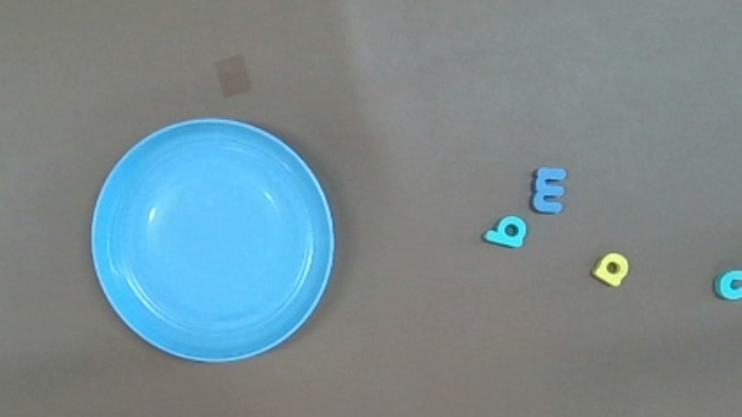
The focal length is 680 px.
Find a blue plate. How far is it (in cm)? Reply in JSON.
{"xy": [213, 222], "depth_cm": 57.1}
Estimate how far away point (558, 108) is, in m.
0.562
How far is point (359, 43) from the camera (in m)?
0.554
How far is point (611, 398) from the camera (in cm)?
60.0
